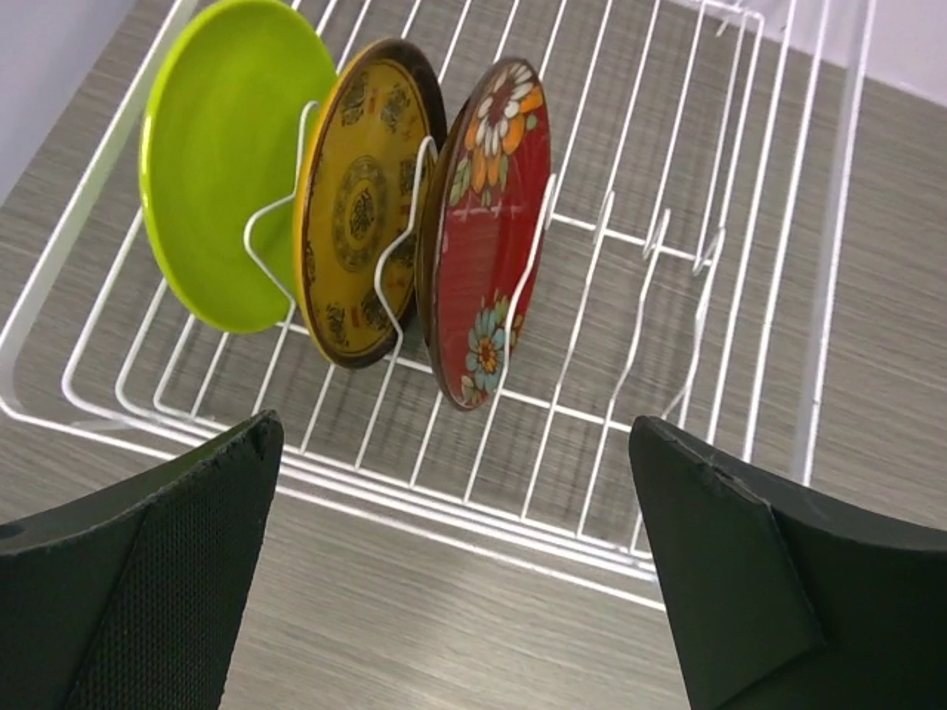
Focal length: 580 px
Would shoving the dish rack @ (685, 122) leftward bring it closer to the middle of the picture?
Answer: yes
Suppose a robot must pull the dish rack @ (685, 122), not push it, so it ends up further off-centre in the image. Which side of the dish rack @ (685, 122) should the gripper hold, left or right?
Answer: right
